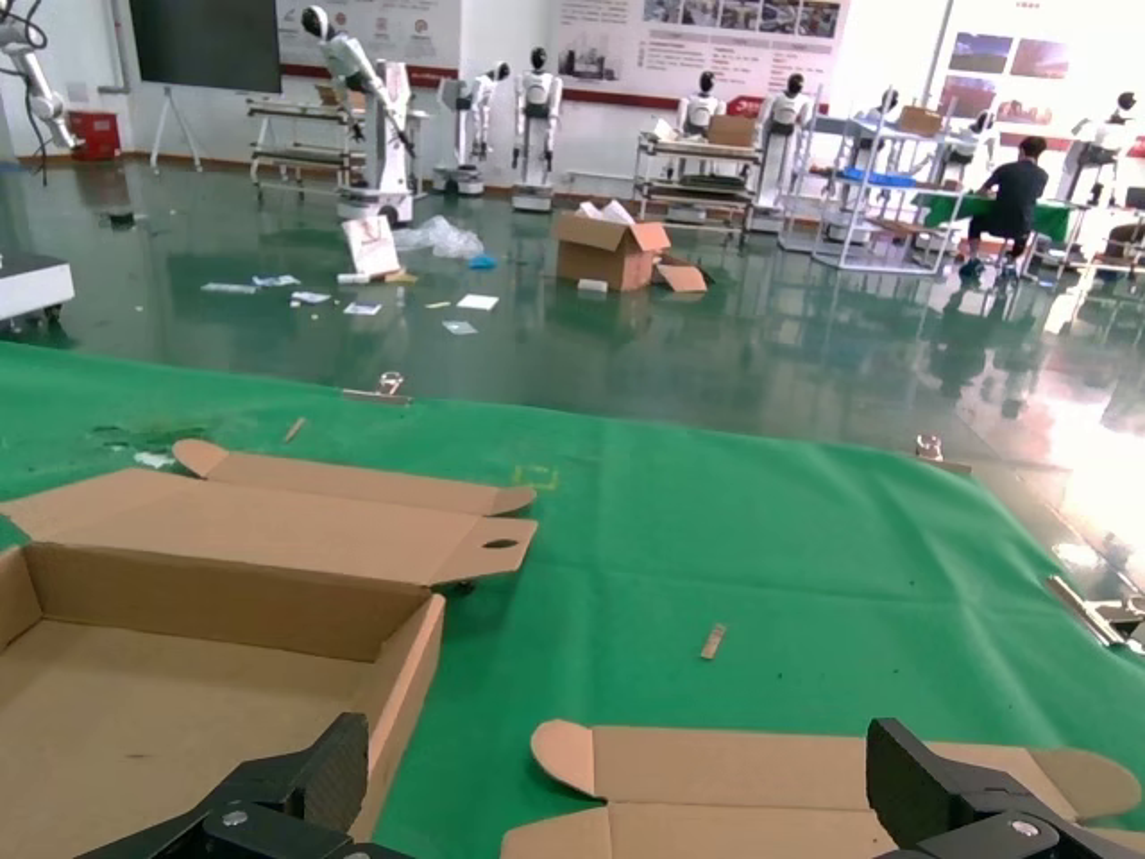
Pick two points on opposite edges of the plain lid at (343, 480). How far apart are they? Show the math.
Physical span: about 28.9 cm
Edge pixels: (176, 456), (527, 507)
Span in the image = sqrt((527 - 176)^2 + (507 - 456)^2) = 355 px
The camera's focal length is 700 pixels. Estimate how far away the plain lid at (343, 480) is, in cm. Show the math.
Distance from the camera = focal length * physical span / span in the image = 700 * 28.9 / 355 = 57.0 cm
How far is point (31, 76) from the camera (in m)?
5.06
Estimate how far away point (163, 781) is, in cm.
32.2
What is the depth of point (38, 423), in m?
0.62
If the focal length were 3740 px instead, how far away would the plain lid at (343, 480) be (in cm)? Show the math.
Distance from the camera = focal length * physical span / span in the image = 3740 * 28.9 / 355 = 304.5 cm
